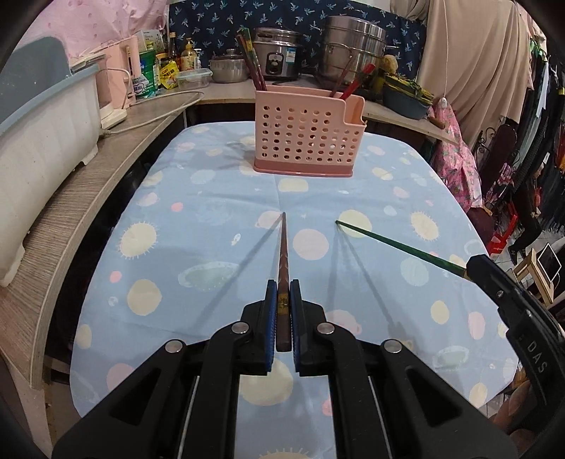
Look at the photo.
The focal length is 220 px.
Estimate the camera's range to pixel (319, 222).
12 in

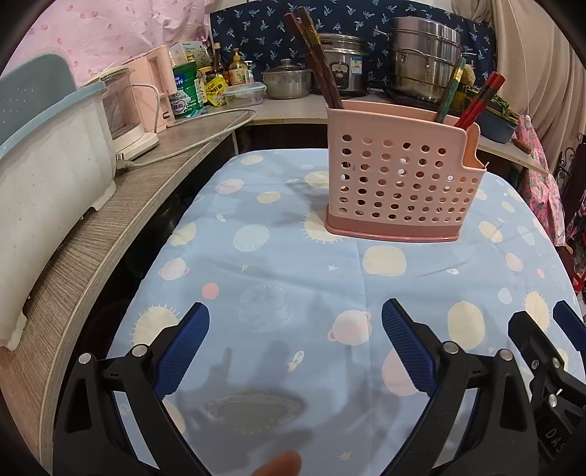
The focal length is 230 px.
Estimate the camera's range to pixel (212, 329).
8 in

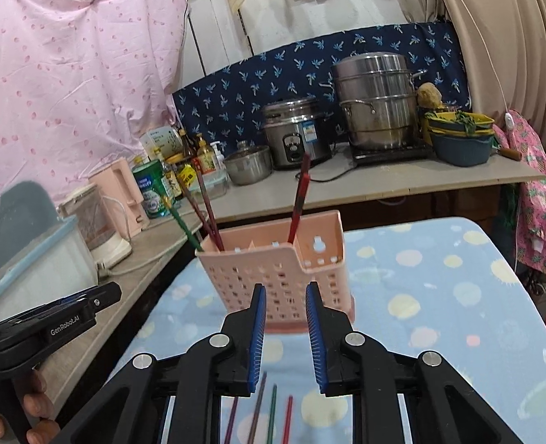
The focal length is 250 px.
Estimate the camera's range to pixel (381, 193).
23 in

